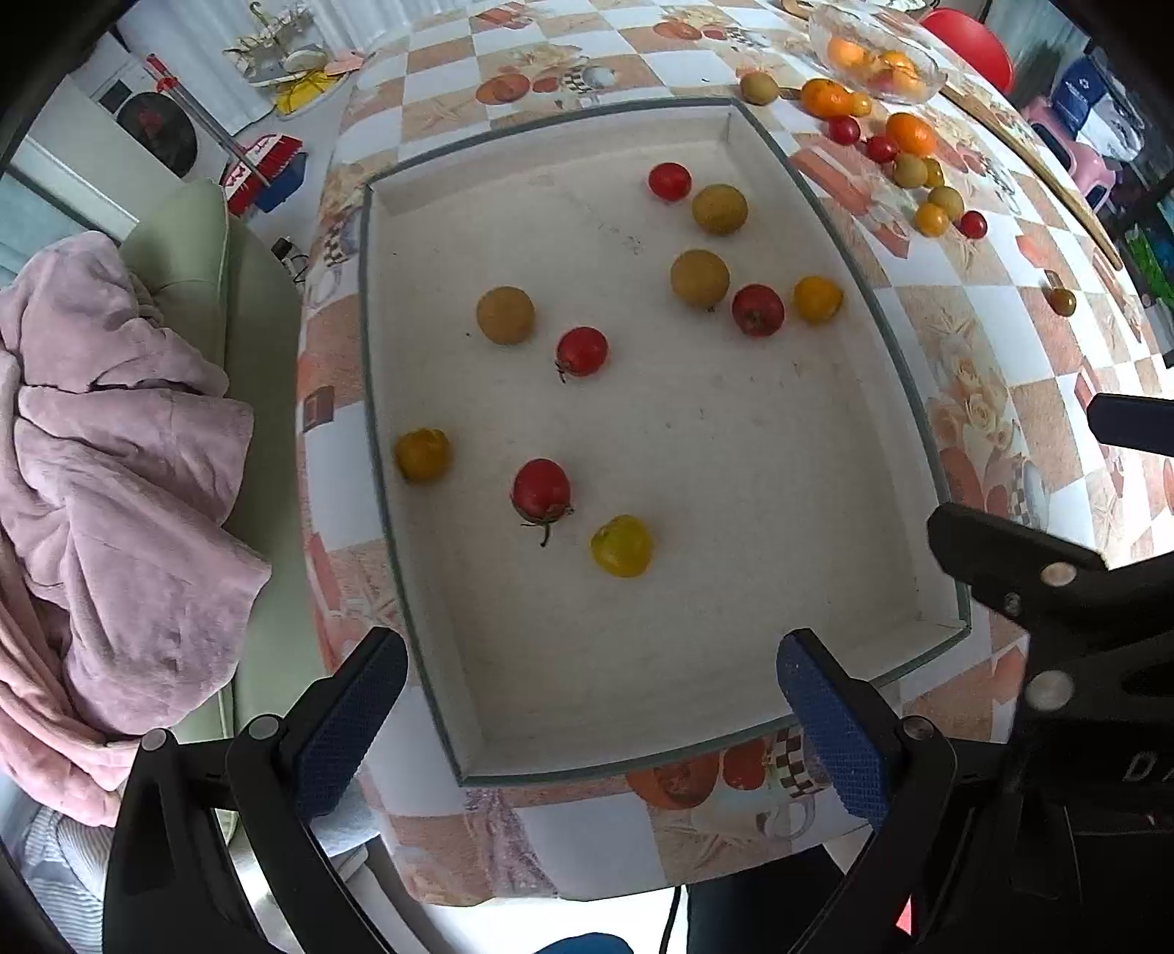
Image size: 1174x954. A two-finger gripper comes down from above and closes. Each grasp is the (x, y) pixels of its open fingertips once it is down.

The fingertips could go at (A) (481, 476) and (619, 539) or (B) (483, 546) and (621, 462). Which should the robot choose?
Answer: B

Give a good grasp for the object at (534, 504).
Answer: [[513, 542], [581, 448]]

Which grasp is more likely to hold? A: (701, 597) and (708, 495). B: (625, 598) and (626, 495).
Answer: B

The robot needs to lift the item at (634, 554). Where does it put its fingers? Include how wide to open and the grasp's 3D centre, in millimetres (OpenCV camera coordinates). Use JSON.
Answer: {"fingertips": [[568, 566], [677, 528]], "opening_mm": 44, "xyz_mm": [12, 17, 171]}

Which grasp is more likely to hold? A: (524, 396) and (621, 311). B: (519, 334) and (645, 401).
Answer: A

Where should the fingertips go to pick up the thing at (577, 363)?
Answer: [[532, 371], [633, 349]]

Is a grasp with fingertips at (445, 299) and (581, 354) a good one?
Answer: No

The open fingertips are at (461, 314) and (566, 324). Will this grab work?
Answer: Yes

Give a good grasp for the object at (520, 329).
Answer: [[464, 349], [558, 302]]

